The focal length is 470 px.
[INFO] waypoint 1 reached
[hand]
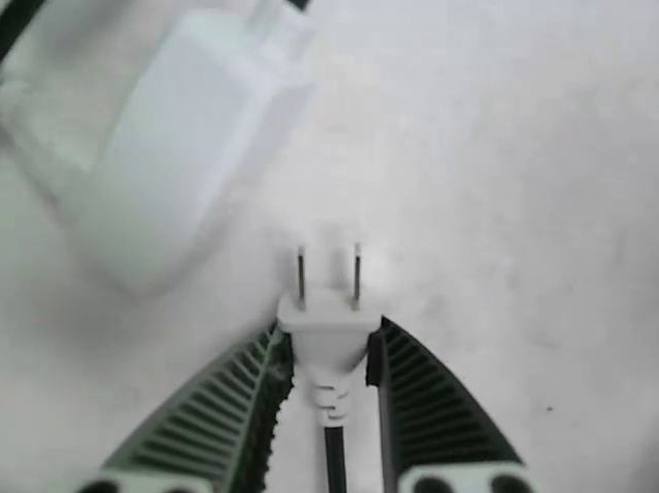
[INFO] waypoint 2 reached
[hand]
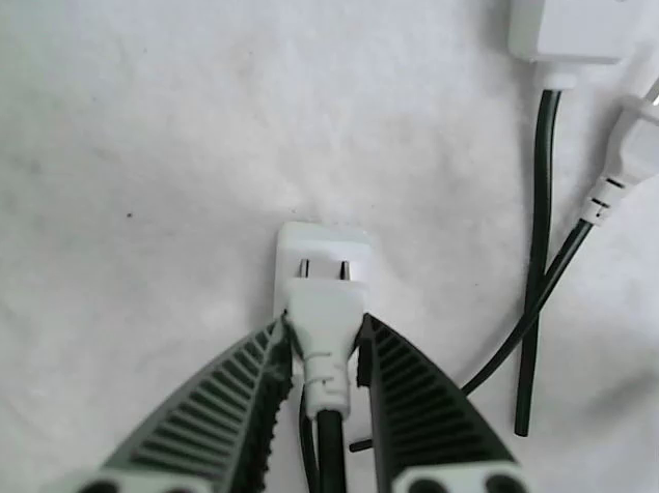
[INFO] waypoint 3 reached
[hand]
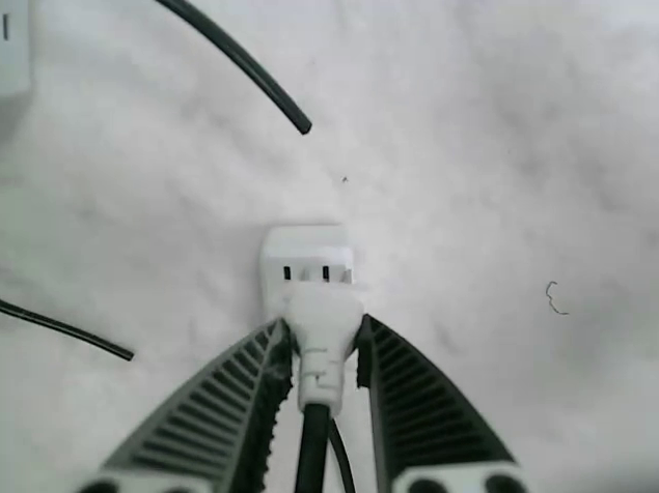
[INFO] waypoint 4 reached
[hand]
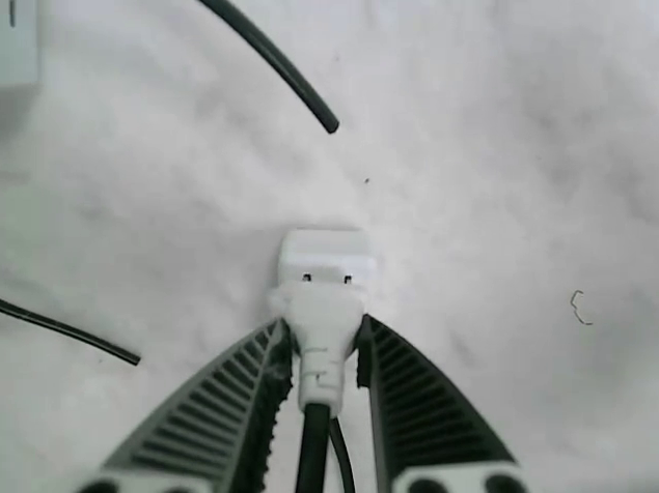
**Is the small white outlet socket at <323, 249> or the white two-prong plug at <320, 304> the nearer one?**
the white two-prong plug

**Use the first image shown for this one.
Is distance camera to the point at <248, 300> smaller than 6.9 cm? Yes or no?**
no

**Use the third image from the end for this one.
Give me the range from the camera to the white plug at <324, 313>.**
approx. 12.5 cm

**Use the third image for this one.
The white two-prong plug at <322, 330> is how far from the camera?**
approx. 12.3 cm

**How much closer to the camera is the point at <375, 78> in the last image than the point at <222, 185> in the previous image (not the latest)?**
2.2 cm

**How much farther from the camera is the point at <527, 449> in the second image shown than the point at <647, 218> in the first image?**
8.2 cm

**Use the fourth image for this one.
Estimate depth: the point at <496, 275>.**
approx. 16.3 cm

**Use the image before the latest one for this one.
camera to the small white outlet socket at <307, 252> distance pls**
approx. 16.1 cm

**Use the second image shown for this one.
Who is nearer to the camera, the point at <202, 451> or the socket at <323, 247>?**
the point at <202, 451>

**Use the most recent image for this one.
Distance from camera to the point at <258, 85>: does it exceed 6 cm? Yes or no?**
yes

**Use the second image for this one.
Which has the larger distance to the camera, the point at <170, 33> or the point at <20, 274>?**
the point at <20, 274>

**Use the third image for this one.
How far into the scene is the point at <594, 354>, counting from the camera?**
approx. 18.3 cm

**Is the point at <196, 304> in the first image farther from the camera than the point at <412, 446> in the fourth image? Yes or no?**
yes

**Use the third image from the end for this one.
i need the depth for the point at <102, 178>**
approx. 14.9 cm

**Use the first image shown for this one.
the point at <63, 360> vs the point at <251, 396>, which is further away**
the point at <63, 360>

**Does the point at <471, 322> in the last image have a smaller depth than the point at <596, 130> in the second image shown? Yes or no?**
no

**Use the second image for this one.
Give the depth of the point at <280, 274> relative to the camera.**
approx. 16.0 cm

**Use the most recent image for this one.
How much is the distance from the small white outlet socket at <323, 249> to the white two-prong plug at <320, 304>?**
approx. 2.6 cm

